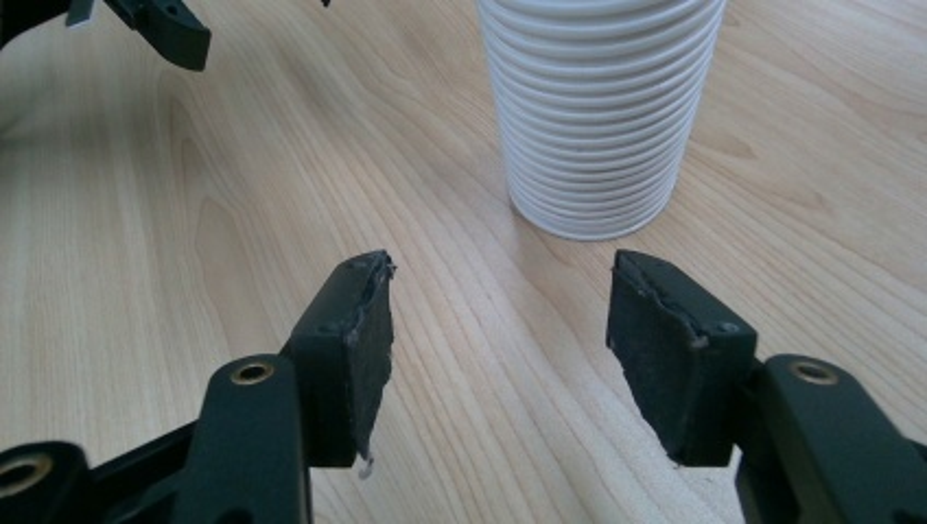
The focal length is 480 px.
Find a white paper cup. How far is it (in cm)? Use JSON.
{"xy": [600, 62], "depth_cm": 12.5}
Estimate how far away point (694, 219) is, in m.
0.19
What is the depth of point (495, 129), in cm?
23.9
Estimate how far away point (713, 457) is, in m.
0.07
